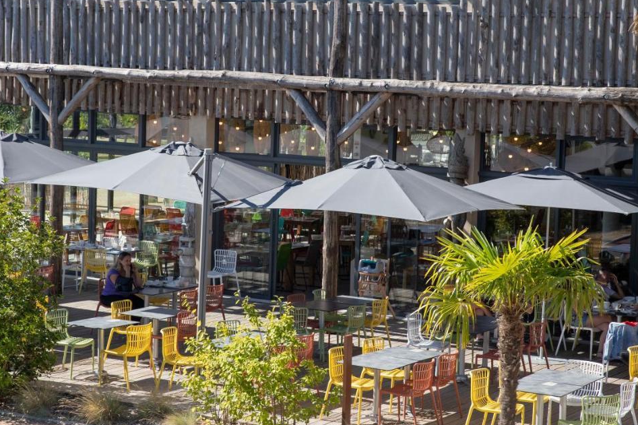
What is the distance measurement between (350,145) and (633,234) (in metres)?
4.74

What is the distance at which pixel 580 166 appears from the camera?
15.2 meters

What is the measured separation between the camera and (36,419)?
10.4 meters

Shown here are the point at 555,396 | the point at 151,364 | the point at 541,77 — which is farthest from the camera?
the point at 541,77

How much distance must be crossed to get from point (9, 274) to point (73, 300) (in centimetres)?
606

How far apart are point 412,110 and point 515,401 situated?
7.92 meters

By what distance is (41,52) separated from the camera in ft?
61.0

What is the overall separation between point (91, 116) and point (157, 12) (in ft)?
8.49

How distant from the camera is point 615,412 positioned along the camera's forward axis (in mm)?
9513

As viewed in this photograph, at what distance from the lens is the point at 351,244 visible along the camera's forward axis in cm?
1682

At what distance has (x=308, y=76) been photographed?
1601 cm

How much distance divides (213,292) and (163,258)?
4.38 metres

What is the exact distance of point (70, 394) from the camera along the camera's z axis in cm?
1120

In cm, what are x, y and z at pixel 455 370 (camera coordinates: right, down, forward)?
(144, 167, 1099)

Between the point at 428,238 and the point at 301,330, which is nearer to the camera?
the point at 301,330

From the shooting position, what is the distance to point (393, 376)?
1084cm

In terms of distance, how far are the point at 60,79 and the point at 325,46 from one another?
16.2ft

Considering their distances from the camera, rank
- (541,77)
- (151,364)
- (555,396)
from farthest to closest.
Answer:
(541,77) > (151,364) > (555,396)

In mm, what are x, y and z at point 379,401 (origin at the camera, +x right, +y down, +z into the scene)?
(617, 1923, 10568)

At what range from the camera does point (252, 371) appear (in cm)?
956

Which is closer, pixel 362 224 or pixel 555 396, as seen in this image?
pixel 555 396

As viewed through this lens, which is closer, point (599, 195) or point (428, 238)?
point (599, 195)

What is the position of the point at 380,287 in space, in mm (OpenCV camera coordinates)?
(986, 1201, 16459)
